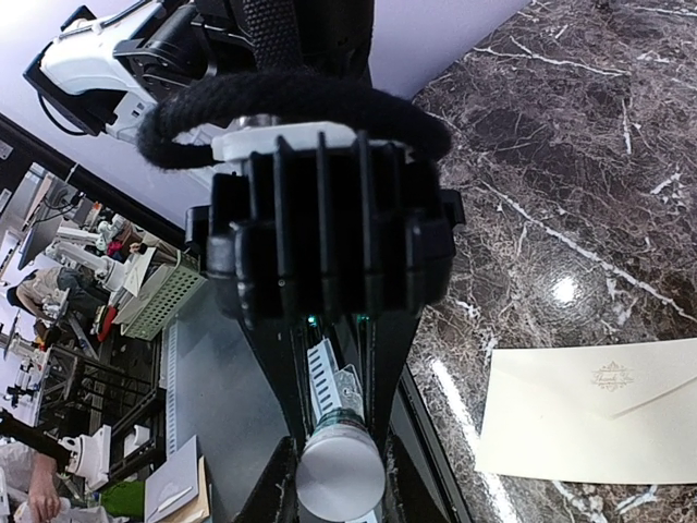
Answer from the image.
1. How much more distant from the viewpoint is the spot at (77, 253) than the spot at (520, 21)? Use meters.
0.546 m behind.
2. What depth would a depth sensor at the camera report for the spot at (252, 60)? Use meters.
Looks like 0.171 m.
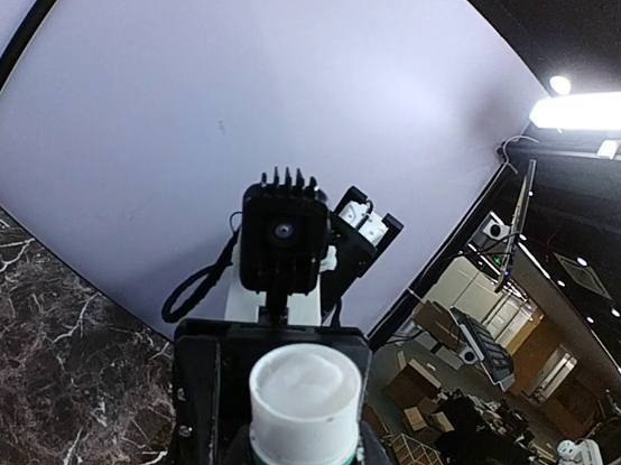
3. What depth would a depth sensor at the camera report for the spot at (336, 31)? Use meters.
Looks like 0.674 m.
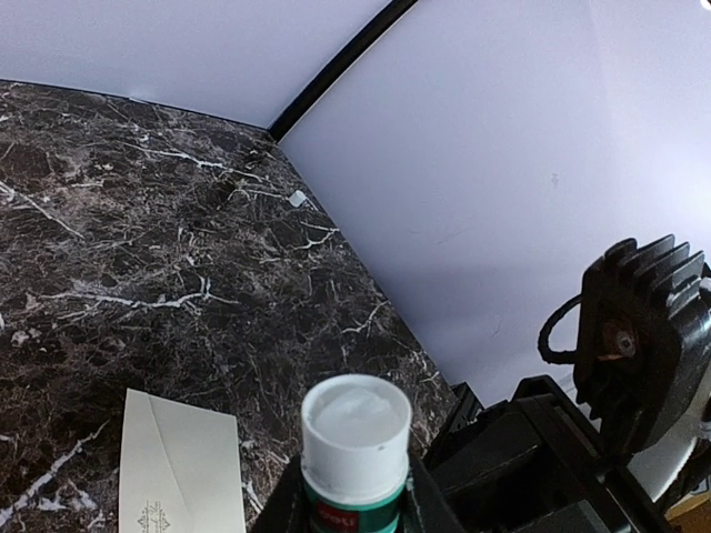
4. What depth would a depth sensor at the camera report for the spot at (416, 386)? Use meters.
Looks like 0.603 m.
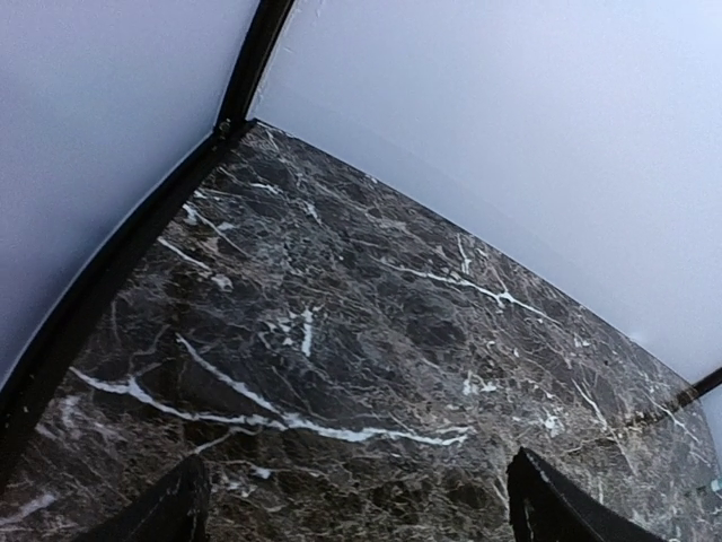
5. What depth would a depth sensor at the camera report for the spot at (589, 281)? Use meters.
Looks like 0.551 m.
